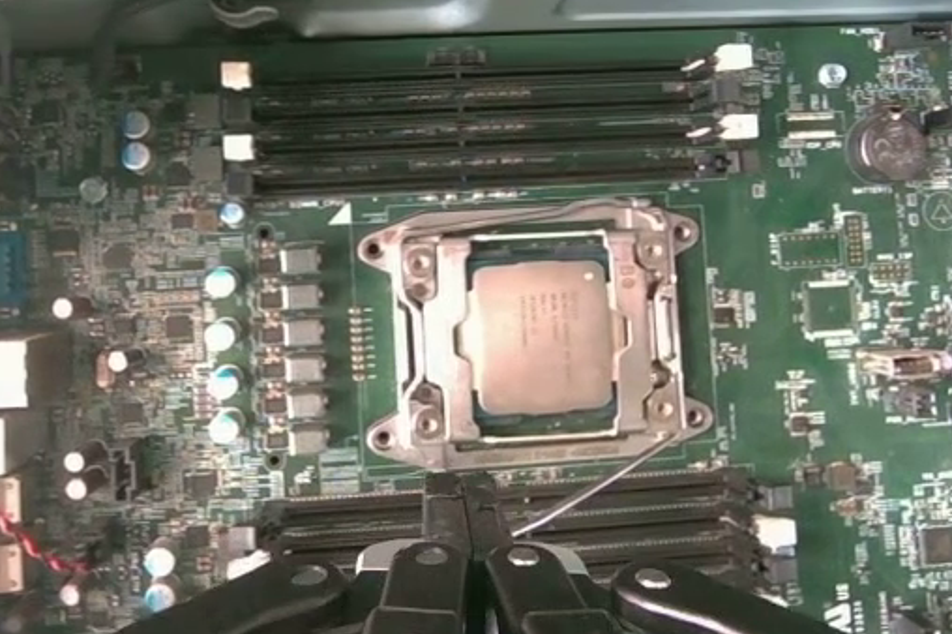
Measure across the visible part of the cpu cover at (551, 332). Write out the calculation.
Actual span ≈ 8.3 cm
Endpoints: (396, 344), (679, 324)
Span in the image = √((679 - 396)² + (344 - 324)²) = 284 px
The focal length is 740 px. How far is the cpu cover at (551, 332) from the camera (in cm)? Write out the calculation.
Distance from the camera = focal length · actual span / span in the image = 740 · 8.3 / 284 = 21.6 cm
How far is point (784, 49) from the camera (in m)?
0.232
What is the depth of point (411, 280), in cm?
21.6
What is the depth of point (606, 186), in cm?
22.4
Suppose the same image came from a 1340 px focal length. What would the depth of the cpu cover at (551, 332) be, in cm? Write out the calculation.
Distance from the camera = focal length · actual span / span in the image = 1340 · 8.3 / 284 = 39.2 cm
